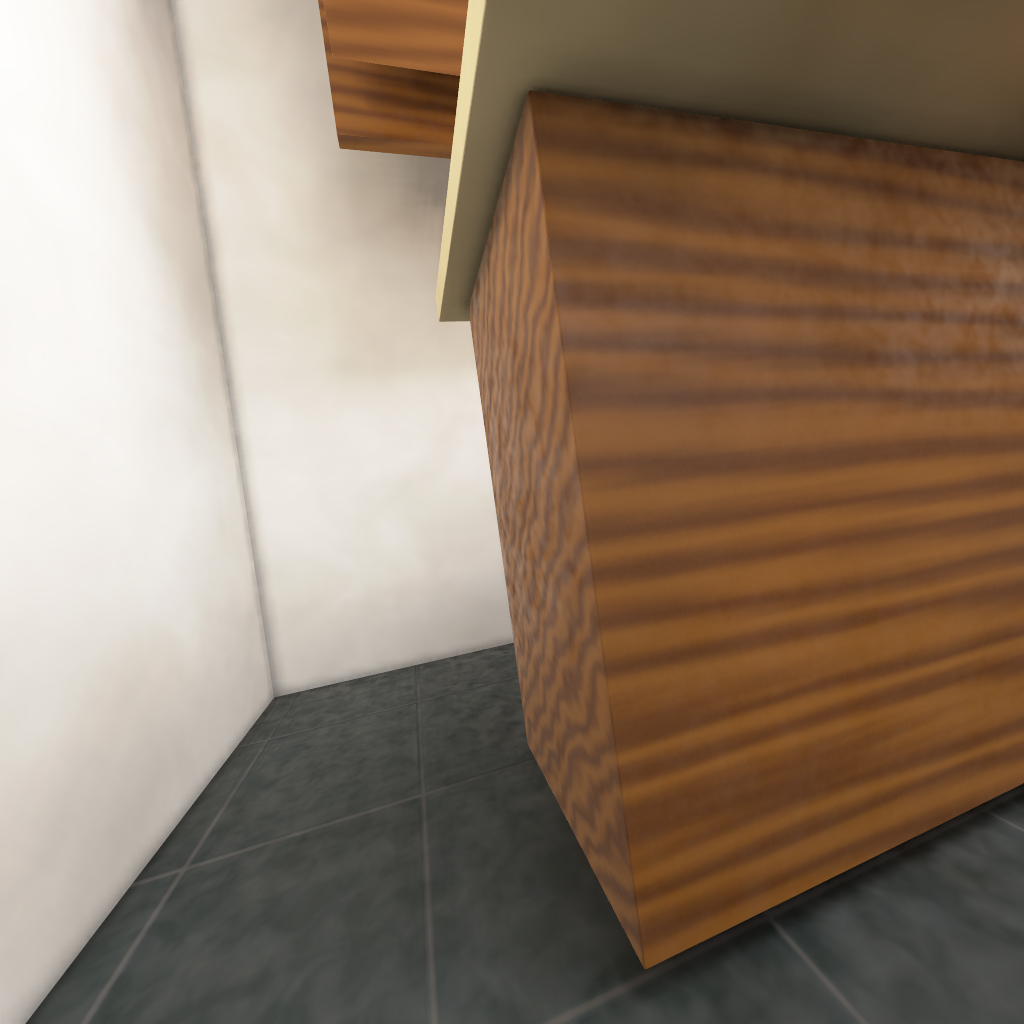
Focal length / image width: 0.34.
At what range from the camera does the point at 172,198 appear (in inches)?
41.15

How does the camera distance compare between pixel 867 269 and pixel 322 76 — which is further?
pixel 322 76

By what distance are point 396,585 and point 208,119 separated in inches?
62.84

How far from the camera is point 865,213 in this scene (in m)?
0.453

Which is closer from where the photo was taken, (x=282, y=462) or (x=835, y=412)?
(x=835, y=412)

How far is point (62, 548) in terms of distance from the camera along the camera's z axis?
57.3 centimetres

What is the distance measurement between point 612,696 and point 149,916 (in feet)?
2.479

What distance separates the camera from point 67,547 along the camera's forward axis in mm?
581

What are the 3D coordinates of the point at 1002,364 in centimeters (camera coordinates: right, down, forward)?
(64.3, -19.3, 51.1)

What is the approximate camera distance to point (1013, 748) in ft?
1.654

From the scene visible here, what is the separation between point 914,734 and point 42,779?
1.079m

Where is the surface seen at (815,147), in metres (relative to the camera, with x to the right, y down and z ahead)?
(0.339, -0.407, 0.435)

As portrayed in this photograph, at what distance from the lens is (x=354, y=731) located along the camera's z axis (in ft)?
3.210

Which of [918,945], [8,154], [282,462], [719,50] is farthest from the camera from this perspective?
[282,462]

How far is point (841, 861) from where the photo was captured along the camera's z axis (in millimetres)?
428

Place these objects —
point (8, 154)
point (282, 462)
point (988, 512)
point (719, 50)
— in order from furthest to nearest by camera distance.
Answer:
point (282, 462) → point (8, 154) → point (988, 512) → point (719, 50)

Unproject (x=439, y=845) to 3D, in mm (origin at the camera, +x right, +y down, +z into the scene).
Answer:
(-113, 520, 607)

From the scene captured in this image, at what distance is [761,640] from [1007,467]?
0.446 m

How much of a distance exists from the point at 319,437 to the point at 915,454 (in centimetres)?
140.6

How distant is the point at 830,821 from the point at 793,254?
620 millimetres

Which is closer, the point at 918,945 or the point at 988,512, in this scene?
the point at 918,945

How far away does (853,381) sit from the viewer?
44.4 centimetres

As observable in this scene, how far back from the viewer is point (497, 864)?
56.2cm
